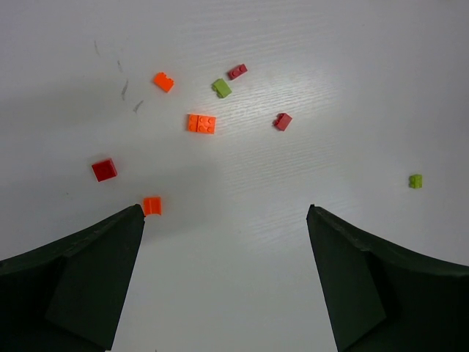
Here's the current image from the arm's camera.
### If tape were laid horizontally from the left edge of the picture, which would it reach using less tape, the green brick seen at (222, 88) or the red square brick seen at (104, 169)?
the red square brick

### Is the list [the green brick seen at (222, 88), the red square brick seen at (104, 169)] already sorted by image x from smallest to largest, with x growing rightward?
no

